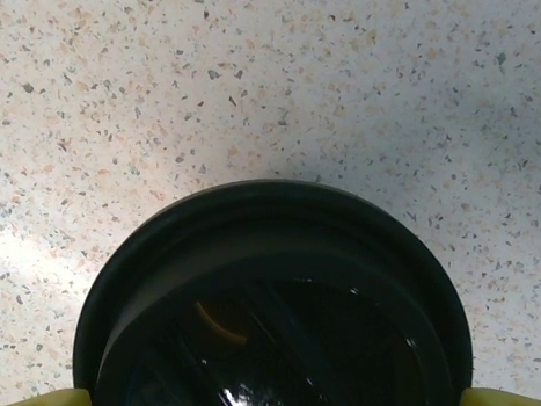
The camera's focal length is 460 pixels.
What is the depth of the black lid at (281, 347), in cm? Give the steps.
Physical size ≈ 8.7 cm
Opposite edges: (74, 349), (470, 346)
Size in the image = √((470 − 74)² + (349 − 346)²) = 396 px
Depth = focal length × physical size ÷ size in the image = 460 × 8.7 ÷ 396 = 10.1 cm
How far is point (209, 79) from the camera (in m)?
0.172
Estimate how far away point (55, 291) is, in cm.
19.1
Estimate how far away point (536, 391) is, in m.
0.207
